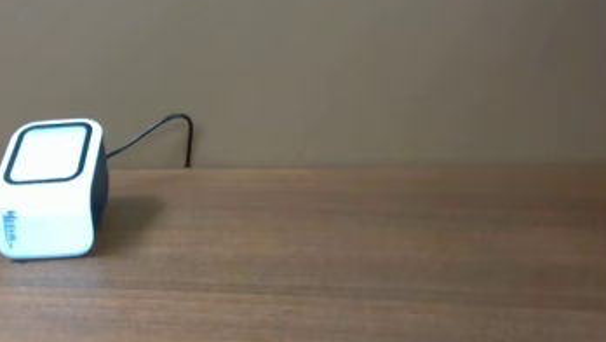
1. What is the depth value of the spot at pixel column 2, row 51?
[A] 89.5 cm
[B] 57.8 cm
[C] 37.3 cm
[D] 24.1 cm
B
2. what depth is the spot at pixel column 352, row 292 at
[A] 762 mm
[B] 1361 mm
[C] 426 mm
C
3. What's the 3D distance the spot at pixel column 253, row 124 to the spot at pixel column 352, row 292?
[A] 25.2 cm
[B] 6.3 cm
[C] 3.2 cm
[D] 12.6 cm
A
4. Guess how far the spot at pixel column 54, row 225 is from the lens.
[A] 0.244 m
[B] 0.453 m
B
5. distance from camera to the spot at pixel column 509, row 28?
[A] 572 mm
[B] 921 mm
A
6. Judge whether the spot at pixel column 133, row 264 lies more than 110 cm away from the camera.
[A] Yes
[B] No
B
